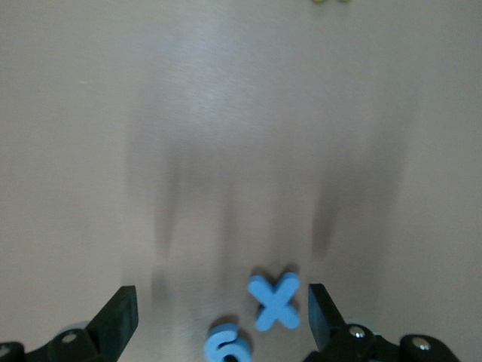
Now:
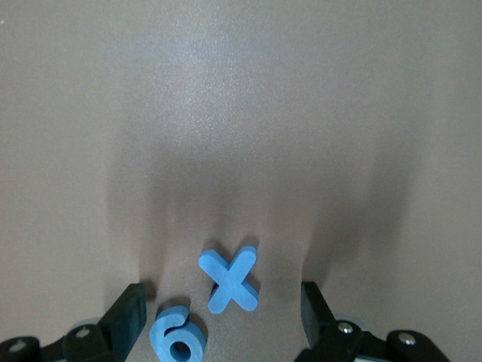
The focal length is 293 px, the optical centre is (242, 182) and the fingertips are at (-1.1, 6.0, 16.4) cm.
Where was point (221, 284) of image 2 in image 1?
[268, 306]
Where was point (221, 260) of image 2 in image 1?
[267, 285]
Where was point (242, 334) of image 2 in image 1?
[284, 348]
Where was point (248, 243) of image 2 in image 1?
[291, 270]
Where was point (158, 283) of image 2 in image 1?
[205, 300]
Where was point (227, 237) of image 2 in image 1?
[272, 265]
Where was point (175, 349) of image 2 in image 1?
[225, 360]
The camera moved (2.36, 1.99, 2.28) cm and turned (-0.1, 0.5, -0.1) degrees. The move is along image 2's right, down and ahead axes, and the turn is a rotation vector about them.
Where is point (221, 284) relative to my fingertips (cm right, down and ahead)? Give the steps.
Same point in image 1: (268, 306)
Lens distortion: small
Without the rotation = (268, 306) rotated by (0.1, -0.5, 0.1) degrees = (265, 305)
Disparity in x = 265 − 221 = 44 px
Pixels from centre = 265 − 242 = 23 px
Depth = (focal length × move right − pixels from centre × move ahead) / disparity = (293 × 2.36 − 23 × 2.28) / 44 = (691.48 − 52.44) / 44 = 639.04 / 44 = 14.5 cm
Right of the camera = (x − centre x) × depth / focal length = (221 − 242) × 14.5 / 293 = -1.0 cm
Down from the camera = (y − centre y) × depth / focal length = (284 − 182) × 14.5 / 293 = 5.0 cm
From the fingertips = (right, down, depth) − fingertips = (-1.0, 5.0, 14.5) − (-1.1, 6.0, 16.4) = (0.1, -1.0, -1.9) cm
If I closed now, would that point be between the fingertips? maybe
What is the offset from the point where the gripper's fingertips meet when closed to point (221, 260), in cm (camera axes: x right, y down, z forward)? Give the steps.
Same point in image 1: (267, 285)
Lens distortion: small
Without the rotation = (267, 285) rotated by (0.1, -0.5, 0.1) degrees = (264, 284)
Disparity in x = 264 − 221 = 43 px
Pixels from centre = 264 − 242 = 22 px
Depth = (focal length × move right − pixels from centre × move ahead) / disparity = (293 × 2.36 − 22 × 2.28) / 43 = (691.48 − 50.16) / 43 = 641.32 / 43 = 14.9 cm
Right of the camera = (x − centre x) × depth / focal length = (221 − 242) × 14.9 / 293 = -1.1 cm
Down from the camera = (y − centre y) × depth / focal length = (260 − 182) × 14.9 / 293 = 4.0 cm
From the fingertips = (right, down, depth) − fingertips = (-1.1, 4.0, 14.9) − (-1.1, 6.0, 16.4) = (0.0, -2.0, -1.5) cm
If I closed now, would that point be between the fingertips? no
